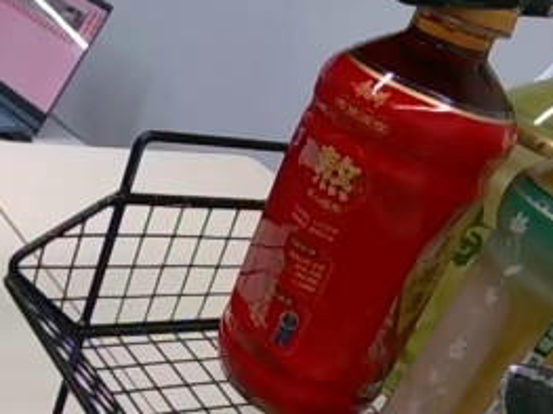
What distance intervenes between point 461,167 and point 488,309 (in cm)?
4.6

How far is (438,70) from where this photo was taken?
23.7 centimetres

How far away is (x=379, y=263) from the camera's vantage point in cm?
24.6

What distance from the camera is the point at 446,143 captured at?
23.1 cm

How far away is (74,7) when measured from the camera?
4.088ft

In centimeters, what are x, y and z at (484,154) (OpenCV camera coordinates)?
(5.6, -1.3, 23.6)

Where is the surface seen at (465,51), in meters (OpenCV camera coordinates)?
(0.051, -0.042, 0.241)

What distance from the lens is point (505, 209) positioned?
20.8cm

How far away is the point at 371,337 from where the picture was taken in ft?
0.84

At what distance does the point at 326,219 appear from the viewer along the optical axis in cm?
24.5

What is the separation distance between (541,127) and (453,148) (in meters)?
0.05

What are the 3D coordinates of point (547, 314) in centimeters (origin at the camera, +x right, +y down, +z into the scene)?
(6.1, 2.5, 19.4)

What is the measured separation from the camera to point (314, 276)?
0.25 m

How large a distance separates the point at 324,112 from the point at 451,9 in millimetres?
42

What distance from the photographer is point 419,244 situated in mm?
246
